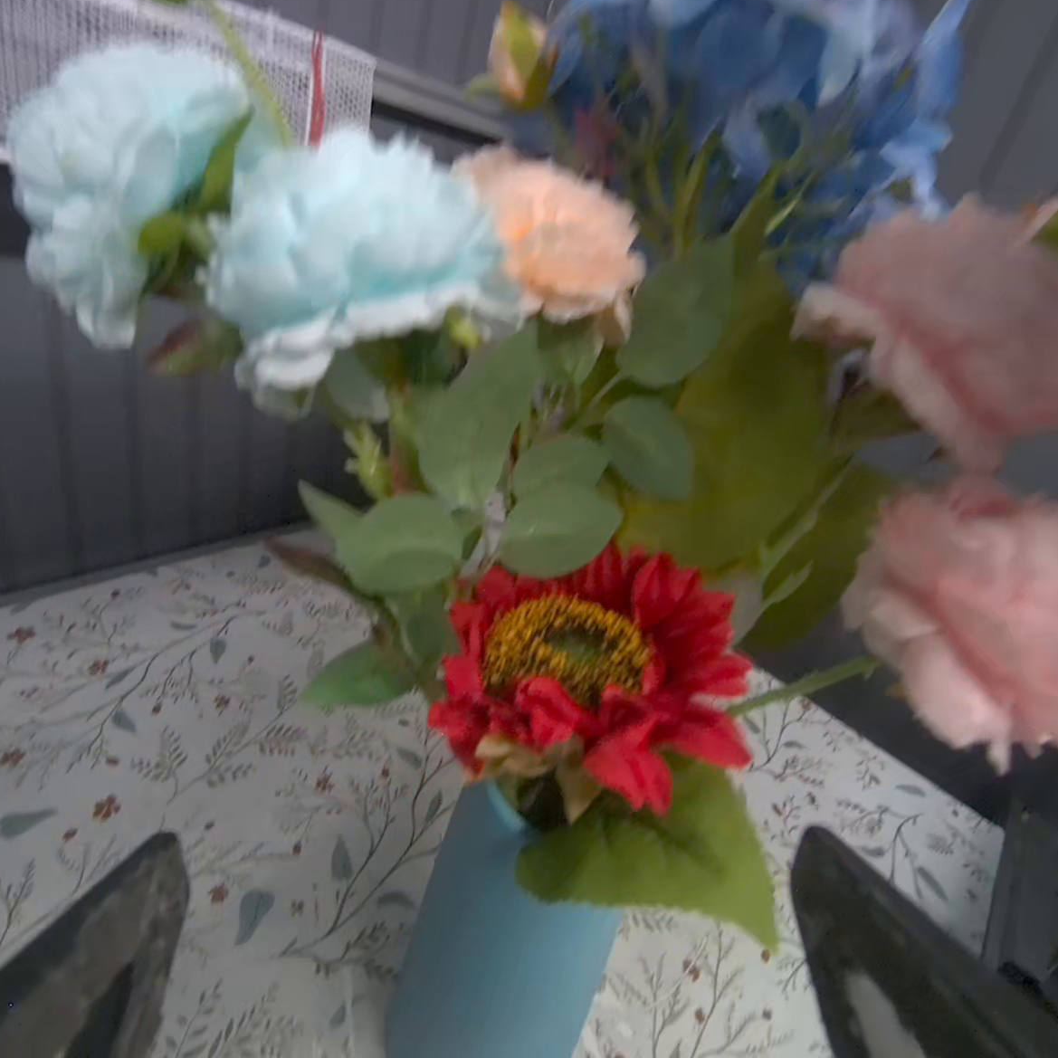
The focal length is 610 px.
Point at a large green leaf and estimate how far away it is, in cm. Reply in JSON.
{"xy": [560, 524], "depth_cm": 19.6}
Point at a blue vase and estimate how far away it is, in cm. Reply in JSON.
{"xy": [506, 957], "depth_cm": 25.3}
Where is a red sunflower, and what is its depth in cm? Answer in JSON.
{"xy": [585, 675], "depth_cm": 17.2}
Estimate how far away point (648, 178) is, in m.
0.225
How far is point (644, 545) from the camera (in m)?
0.234
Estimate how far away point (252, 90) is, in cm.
16.0
